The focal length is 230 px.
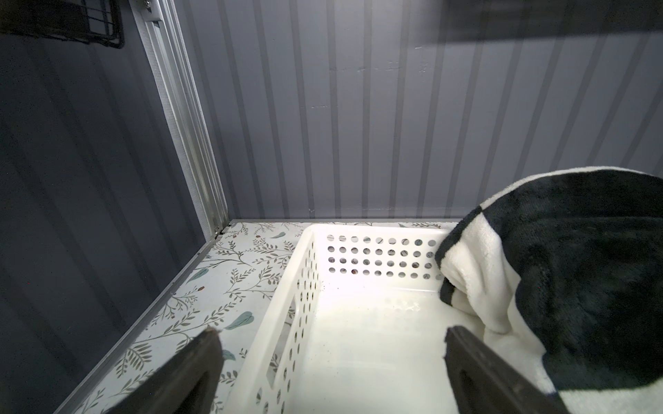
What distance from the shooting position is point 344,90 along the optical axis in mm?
399

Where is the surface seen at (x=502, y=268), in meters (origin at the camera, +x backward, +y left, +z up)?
(-0.190, -0.141, -0.048)

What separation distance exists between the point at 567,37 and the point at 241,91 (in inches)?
20.48

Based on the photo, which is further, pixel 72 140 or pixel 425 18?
pixel 425 18

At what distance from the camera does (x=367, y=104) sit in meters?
0.406

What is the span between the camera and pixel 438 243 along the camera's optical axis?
265 mm

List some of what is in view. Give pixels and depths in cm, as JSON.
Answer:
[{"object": "pillowcase", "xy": [573, 268], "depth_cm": 14.9}]

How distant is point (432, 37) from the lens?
36.0 cm

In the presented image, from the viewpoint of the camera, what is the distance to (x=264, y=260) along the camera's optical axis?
366 millimetres

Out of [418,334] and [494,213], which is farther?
[418,334]

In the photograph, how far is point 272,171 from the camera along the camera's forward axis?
18.50 inches

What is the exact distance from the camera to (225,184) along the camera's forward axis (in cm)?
49.1

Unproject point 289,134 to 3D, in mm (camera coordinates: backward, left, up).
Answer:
(-437, 77, 127)

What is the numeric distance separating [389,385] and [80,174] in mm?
393

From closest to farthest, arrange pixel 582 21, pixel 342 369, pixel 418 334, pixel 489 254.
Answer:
pixel 489 254 → pixel 342 369 → pixel 418 334 → pixel 582 21

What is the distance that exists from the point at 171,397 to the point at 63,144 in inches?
12.96

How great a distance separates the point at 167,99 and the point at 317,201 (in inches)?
12.09

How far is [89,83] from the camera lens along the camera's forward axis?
27.6 centimetres
